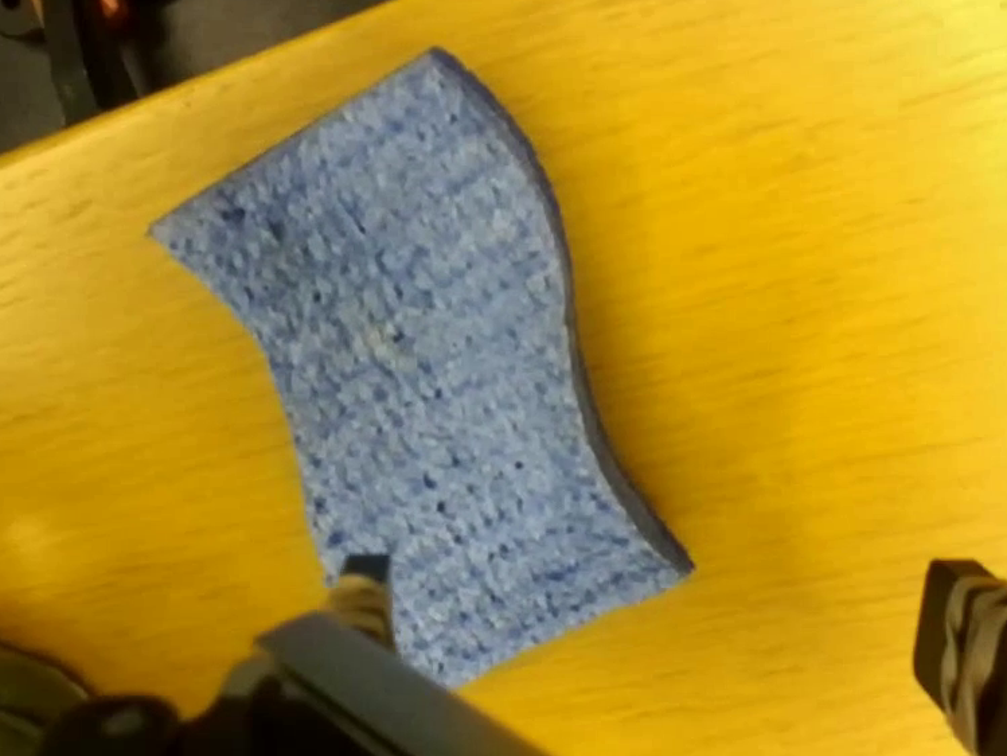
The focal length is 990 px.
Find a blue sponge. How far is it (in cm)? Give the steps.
Location: (375, 244)
Edges: (309, 127), (566, 629)
Apparent size = sqrt((566 - 309)^2 + (629 - 127)^2) = 564 px
Actual size: about 10.9 cm
Depth = focal length * actual size / apparent size = 990 * 10.9 / 564 = 19.1 cm
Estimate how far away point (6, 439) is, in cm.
22.8
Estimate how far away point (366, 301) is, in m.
0.19
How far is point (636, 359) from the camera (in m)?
0.21
